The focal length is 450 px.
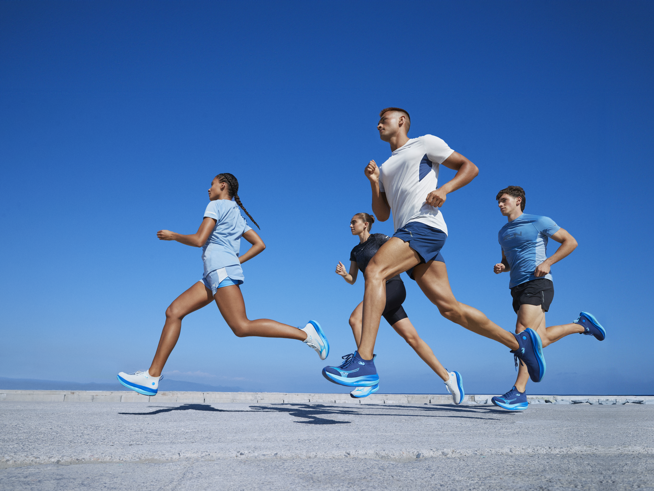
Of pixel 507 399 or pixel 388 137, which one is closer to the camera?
pixel 388 137

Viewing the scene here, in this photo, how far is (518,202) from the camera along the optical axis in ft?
17.7

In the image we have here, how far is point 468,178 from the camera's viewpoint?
3.66m

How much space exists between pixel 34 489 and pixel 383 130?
3486 mm

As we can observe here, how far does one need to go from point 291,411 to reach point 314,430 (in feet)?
6.71

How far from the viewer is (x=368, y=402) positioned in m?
7.43

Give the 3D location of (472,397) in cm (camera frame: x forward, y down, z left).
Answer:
(728, 246, -237)

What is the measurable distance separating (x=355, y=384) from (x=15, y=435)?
198 centimetres

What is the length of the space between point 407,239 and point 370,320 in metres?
0.68

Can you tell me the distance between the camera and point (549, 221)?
5181 millimetres

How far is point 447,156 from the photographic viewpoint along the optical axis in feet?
12.2

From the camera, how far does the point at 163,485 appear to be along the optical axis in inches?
56.1

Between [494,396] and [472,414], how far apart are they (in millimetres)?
2154

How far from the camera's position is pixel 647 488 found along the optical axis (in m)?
1.44

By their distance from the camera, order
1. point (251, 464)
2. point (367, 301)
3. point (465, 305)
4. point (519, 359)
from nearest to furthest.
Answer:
point (251, 464), point (367, 301), point (465, 305), point (519, 359)

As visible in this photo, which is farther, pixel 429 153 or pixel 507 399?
pixel 507 399

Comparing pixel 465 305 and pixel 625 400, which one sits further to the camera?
pixel 625 400

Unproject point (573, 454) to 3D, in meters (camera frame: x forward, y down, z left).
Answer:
(2.01, 0.94, -1.11)

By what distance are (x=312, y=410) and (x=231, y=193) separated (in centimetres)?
257

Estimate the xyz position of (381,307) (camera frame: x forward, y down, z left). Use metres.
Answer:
(3.35, 0.47, -0.41)

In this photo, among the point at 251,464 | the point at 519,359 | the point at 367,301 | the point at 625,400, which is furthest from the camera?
the point at 625,400

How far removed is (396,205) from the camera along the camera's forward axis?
12.5 ft

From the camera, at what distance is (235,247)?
4.80 metres
